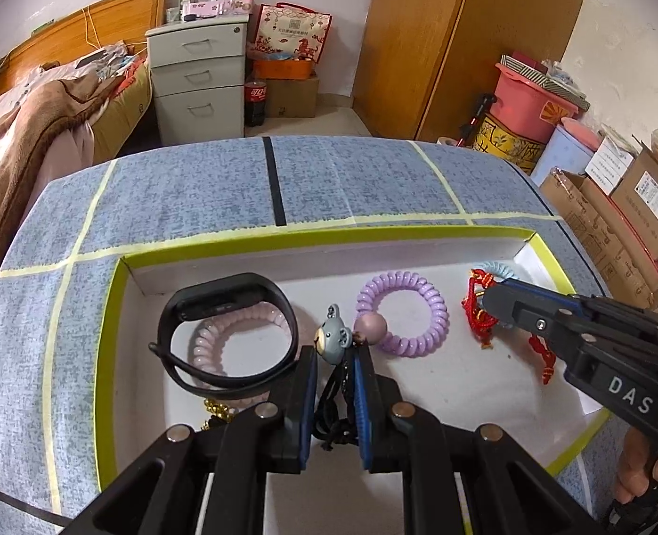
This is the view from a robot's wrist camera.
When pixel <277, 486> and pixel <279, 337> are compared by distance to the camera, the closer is pixel <277, 486>.
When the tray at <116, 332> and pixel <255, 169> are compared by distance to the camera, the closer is the tray at <116, 332>.
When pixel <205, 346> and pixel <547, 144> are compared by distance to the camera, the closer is pixel <205, 346>.
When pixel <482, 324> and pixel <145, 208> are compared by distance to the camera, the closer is pixel <482, 324>.
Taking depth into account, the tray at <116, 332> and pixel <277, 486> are 3.9 in apart.
